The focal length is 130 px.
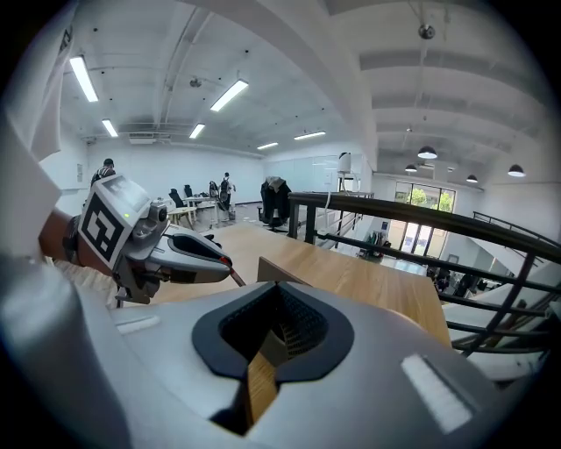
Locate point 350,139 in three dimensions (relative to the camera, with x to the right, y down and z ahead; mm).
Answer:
(2556, -2950, 4061)

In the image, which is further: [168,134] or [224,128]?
[224,128]

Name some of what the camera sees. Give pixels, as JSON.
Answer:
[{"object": "red pen", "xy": [236, 274]}]

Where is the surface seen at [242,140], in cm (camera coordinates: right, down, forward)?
(-179.9, -377.2, 556.7)

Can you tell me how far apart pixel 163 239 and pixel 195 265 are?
0.193 feet

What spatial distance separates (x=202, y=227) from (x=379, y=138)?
6.79 metres

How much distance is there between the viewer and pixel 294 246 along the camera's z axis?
661 millimetres

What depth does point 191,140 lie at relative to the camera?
4.09m

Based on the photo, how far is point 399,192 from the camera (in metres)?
4.49

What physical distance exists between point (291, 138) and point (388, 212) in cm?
591.1

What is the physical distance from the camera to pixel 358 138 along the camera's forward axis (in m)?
2.20

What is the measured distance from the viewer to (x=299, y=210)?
983 millimetres

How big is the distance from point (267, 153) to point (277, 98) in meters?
3.09

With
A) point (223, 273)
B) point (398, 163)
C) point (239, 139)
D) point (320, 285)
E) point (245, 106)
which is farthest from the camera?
point (239, 139)

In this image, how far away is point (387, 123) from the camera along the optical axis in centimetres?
285.5

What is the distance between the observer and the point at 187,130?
3667mm

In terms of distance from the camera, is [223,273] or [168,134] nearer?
[223,273]

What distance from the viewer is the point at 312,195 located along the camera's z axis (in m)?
0.76
